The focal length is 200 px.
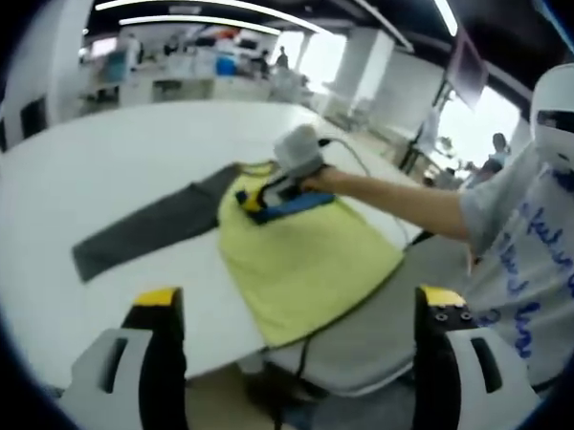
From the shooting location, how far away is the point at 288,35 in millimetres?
4672

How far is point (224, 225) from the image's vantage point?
1.221 feet

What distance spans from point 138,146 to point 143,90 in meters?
1.89

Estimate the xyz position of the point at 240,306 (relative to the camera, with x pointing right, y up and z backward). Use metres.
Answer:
(-0.070, -0.135, -0.275)

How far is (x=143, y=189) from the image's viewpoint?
0.38m

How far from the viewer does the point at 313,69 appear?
15.460 feet

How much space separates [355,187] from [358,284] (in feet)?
0.60

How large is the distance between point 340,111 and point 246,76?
98.17 inches

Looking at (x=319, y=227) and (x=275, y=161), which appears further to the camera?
(x=275, y=161)

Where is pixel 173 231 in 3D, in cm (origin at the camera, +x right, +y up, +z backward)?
(-20.9, -3.3, -33.3)

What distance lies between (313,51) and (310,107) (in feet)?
12.85

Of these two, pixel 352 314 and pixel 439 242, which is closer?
pixel 352 314

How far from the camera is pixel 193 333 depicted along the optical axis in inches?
8.80

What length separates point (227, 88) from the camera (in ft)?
6.83

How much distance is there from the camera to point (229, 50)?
4.18 meters

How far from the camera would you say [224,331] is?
24.0cm

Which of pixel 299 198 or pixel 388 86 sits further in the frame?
pixel 388 86

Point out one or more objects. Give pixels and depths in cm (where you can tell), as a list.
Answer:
- yellow shirt [299,263]: 36.0 cm
- blue sleeve [295,204]
- grey chair [376,334]
- grey printed shirt [529,258]
- dark grey sleeve [146,231]: 31.2 cm
- white table [99,162]
